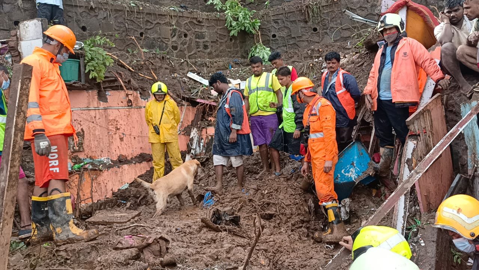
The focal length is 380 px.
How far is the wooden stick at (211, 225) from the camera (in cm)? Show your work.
Edges: (200, 218), (221, 232)
Physical size ≈ 31.5 cm
Apparent size = √((221 - 200)² + (232 - 218)²) = 25 px
Depth = focal length × physical size / apparent size = 380 × 31.5 / 25 = 478.8 cm
